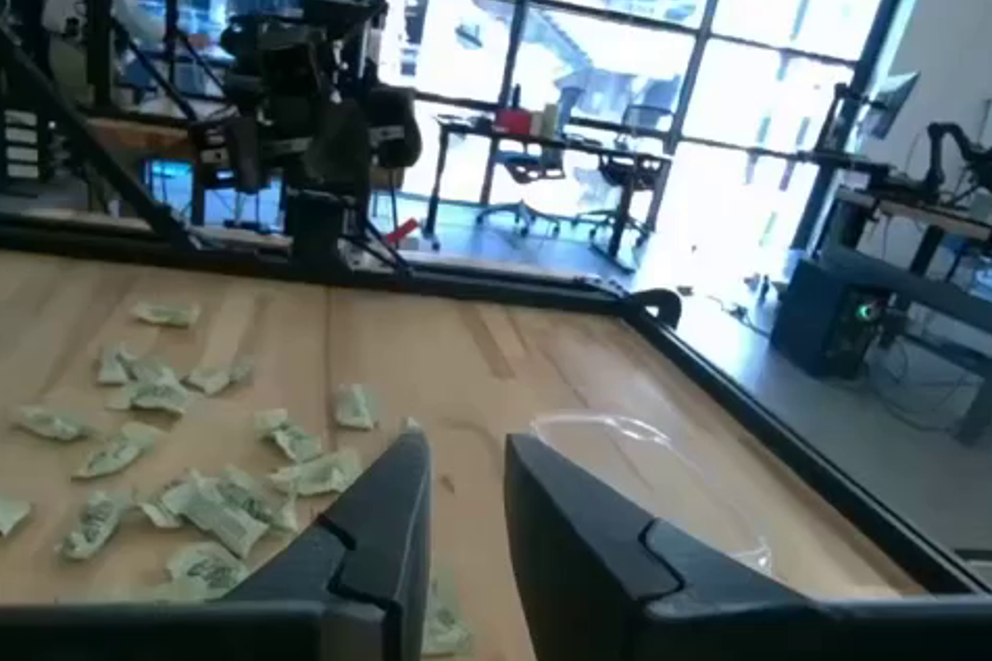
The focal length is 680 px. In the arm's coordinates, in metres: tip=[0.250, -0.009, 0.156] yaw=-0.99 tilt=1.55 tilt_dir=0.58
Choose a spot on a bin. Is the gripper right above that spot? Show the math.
Bin: pixel (640, 474)
Going straight down, the gripper lands: below the picture
Error right in the picture ~ 0.167 m
Error up in the picture ~ 0.311 m
Picture right, in the arm's axes = (cos(yaw), sin(yaw)) = (cos(-0.99), sin(-0.99)) = (0.549, -0.836)
Picture up, in the arm's axes = (-sin(yaw), cos(yaw)) = (0.836, 0.549)
Move = error right * picture right + error up * picture up = 0.167 * (0.549, -0.836) + 0.311 * (0.836, 0.549) = (0.352, 0.031) m
Target = tip + move = (0.250, -0.009) + (0.352, 0.031) = (0.602, 0.022) m
Distance to move = sqrt(0.352**2 + 0.031**2) = 0.353 m
Lined up (within 0.02 m)? 0.353 >= 0.02, so no
